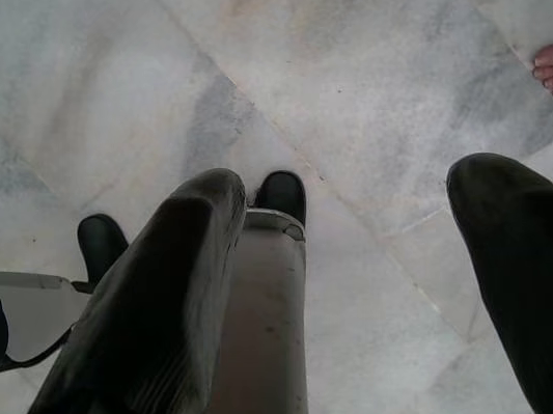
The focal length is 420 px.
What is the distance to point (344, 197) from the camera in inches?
24.11

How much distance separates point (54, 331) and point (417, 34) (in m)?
0.56

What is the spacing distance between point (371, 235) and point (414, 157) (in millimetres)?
129

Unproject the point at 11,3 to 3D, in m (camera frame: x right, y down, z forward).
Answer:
(-0.386, -0.297, 0.605)

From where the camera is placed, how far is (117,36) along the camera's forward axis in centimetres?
59.9

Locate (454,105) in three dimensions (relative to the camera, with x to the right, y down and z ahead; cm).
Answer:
(25.5, -14.4, 58.0)

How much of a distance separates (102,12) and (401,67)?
0.44 m

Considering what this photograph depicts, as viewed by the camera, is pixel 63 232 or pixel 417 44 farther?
pixel 63 232

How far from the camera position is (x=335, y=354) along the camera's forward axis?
0.66 m

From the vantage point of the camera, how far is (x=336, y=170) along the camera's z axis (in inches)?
23.89

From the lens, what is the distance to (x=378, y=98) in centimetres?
58.6

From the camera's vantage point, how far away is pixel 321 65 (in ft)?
1.92

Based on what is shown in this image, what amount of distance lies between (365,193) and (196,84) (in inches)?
11.54

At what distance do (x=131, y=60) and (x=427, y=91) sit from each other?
430 millimetres

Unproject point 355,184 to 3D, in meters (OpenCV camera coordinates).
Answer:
(0.116, -0.033, 0.608)

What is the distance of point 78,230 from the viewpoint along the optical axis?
0.64 meters

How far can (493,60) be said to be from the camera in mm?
566

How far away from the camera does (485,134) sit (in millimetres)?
584

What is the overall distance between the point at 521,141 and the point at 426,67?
6.79 inches
